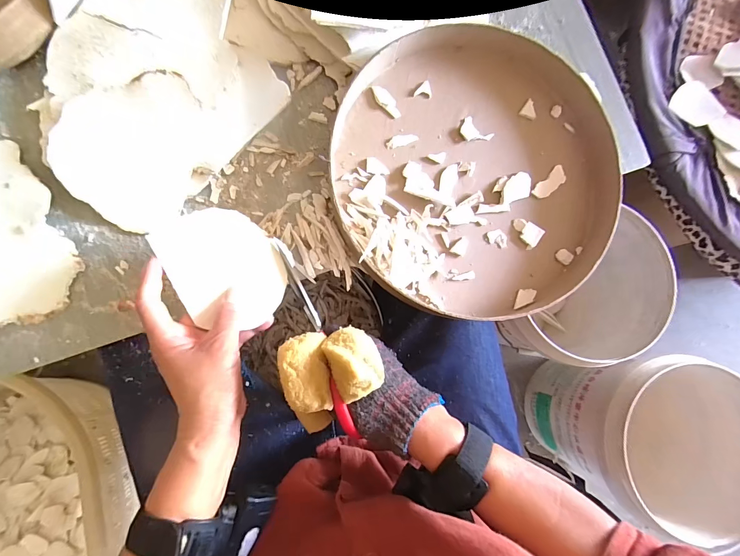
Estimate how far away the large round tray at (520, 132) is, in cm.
37.9
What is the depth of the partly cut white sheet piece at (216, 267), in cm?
32.1
